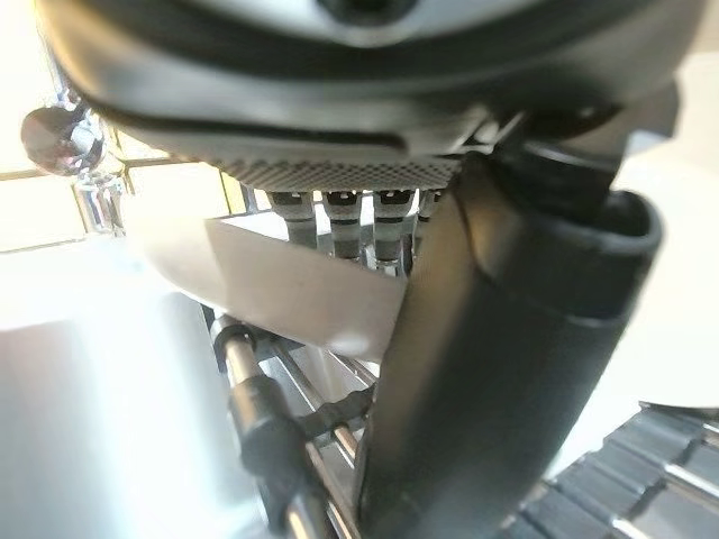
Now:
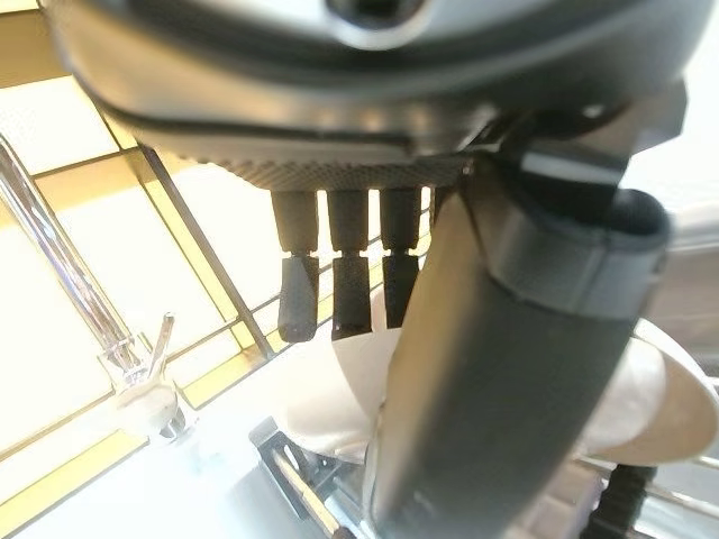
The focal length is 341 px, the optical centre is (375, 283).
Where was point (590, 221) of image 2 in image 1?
on the gripper
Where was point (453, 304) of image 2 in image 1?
moved
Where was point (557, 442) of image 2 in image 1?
on the gripper
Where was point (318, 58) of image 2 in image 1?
on the gripper
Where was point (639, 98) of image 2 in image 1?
on the gripper
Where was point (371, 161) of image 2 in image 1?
on the gripper
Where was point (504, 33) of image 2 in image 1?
on the gripper
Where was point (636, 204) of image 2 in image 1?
on the gripper
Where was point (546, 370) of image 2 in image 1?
on the gripper
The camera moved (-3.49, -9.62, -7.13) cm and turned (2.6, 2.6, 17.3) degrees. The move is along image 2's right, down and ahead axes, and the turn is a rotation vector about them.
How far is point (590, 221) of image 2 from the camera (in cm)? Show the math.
Same point in image 1: it moves with the camera, so can't triangulate
Estimated depth: about 5.3 cm
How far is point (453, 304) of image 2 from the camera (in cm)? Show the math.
Same point in image 1: it moved, so can't triangulate
Estimated depth: about 6.3 cm
